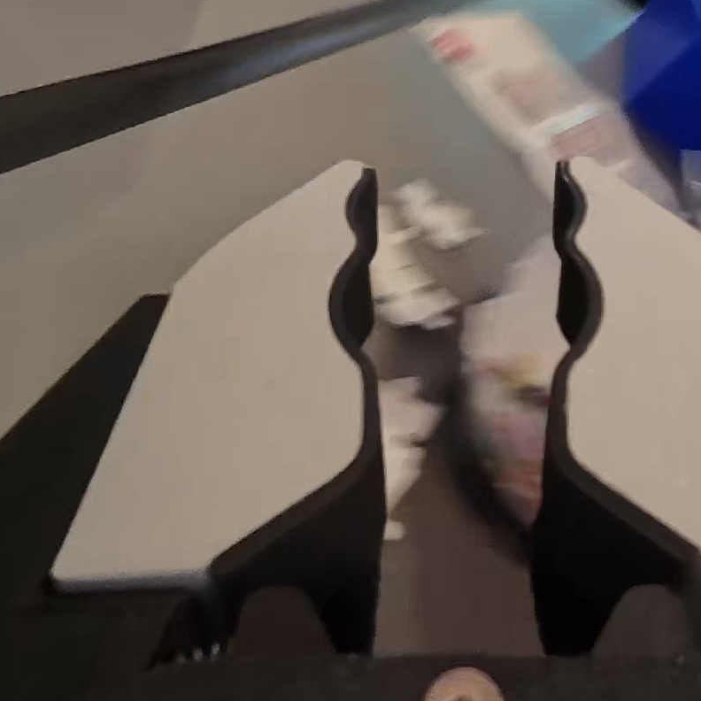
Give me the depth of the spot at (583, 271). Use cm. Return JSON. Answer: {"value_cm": 9.3}
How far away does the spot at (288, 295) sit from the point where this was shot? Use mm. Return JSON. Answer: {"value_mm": 96}
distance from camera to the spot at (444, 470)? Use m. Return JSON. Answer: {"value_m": 0.264}
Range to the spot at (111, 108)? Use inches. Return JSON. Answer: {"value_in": 10.1}
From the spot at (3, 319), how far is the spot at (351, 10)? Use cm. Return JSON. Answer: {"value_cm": 26.7}
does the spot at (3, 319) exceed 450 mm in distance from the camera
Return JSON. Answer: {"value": false}
